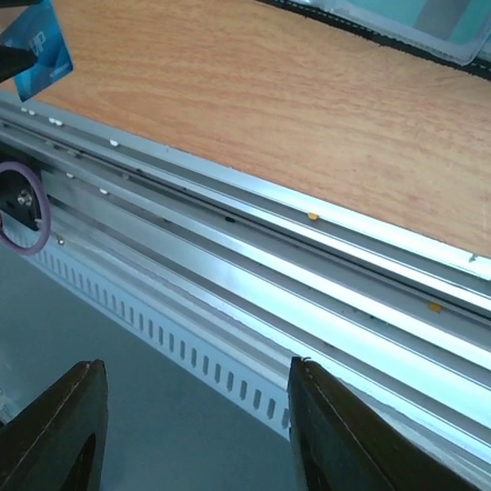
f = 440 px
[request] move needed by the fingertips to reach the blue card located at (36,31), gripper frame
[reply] 116 mm to the left, 63 mm up and 268 mm forward, relative to the hand.
